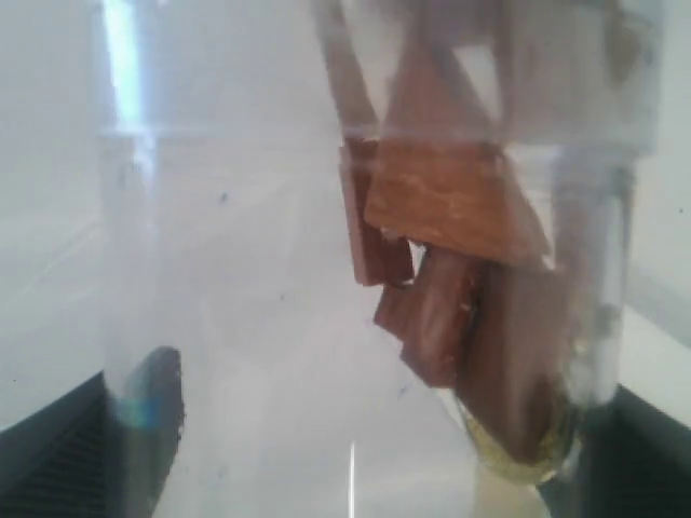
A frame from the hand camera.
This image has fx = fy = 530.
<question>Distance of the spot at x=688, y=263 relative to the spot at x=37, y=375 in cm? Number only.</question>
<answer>41.4</answer>
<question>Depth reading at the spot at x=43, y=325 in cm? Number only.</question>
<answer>37.9</answer>
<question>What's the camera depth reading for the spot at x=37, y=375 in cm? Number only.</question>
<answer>37.2</answer>
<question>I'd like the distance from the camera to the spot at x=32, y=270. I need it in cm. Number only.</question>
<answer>38.1</answer>
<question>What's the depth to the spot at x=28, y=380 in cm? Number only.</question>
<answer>36.9</answer>
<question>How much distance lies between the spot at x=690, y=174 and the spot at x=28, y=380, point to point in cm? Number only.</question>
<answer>42.1</answer>
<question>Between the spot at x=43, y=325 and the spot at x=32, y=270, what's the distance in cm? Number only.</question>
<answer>4.0</answer>
